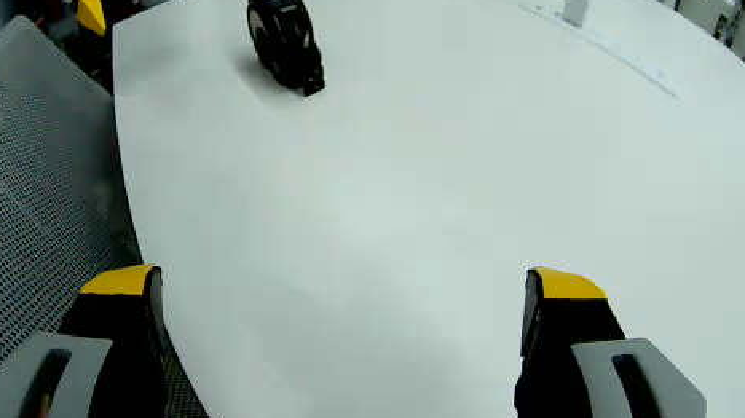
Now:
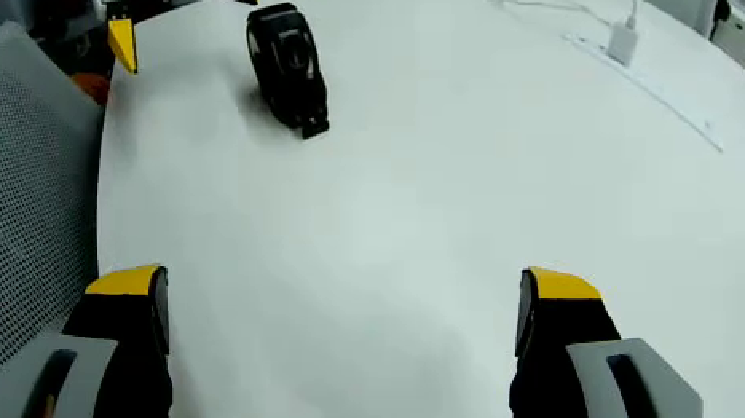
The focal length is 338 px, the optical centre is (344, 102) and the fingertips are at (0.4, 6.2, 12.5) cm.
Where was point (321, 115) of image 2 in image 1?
[318, 76]
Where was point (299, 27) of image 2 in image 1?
[295, 4]
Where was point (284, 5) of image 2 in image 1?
out of view
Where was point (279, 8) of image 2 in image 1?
out of view
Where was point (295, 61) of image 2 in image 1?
[296, 30]
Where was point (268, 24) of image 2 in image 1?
[268, 3]
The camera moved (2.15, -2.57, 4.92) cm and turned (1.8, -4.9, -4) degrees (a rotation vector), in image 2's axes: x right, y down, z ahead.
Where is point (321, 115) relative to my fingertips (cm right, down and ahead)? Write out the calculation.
In image 1: (318, 76)
Lens distortion: small
Without the rotation = (318, 76) rotated by (-1.8, 4.9, 4) degrees = (348, 86)
Disparity in y = 86 - 115 = -29 px
Pixels from centre = 86 - 102 = -16 px
Depth = (focal length * move down - pixels from centre * move ahead) / disparity = (338 * (-2.57) - (-16) * 4.92) / (-29) = (-868.66 - (-78.72)) / (-29) = -789.94 / (-29) = 27.2 cm
Right of the camera = (x - centre x) * depth / focal length = (321 - 344) * 27.2 / 338 = -1.9 cm
Down from the camera = (y - centre y) * depth / focal length = (115 - 102) * 27.2 / 338 = 1.0 cm
Offset = (right, down, depth) - fingertips = (-1.9, 1.0, 27.2) - (0.4, 6.2, 12.5) = (-2.3, -5.2, 14.7) cm
Would closing now pinch that exact spot? no
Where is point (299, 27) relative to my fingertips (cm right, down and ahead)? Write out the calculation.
In image 1: (295, 4)
Lens distortion: small
Without the rotation = (295, 4) rotated by (-1.8, 4.9, 4) degrees = (331, 14)
Disparity in x = 331 - 299 = 32 px
Pixels from centre = 331 - 344 = -13 px
Depth = (focal length * move right - pixels from centre * move ahead) / disparity = (338 * 2.15 - (-13) * 4.92) / 32 = (726.7 - (-63.96)) / 32 = 790.66 / 32 = 24.7 cm
Right of the camera ≈ -3.4 cm
Down from the camera ≈ -5.6 cm
Offset = (right, down, depth) - fingertips = (-3.4, -5.6, 24.7) - (0.4, 6.2, 12.5) = (-3.8, -11.8, 12.2) cm
Would closing now pinch that exact spot? no
